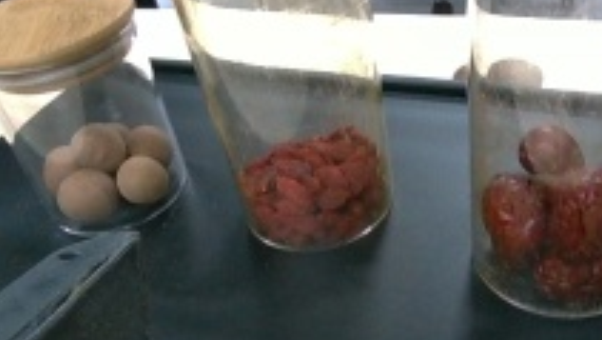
**Question:** What's the camera's distance to the short jar at column 87, row 115 in millimetres?
**Answer:** 249 mm

**Question:** Need the closer of pixel column 455, row 135 and pixel column 509, row 292 to the camera.
**Answer:** pixel column 509, row 292

**Question:** Which one's further back, pixel column 198, row 335 or pixel column 184, row 132?
**Answer:** pixel column 184, row 132

**Question:** does pixel column 340, row 32 exceed 280 mm in distance from the camera
(Y/N)
**Answer:** N

**Question:** From this vantage point, how far off is pixel column 223, row 50 in millimetres?
**Answer:** 207 mm

**Question:** depth of pixel column 12, row 332
Use millimetres.
**Answer:** 69 mm

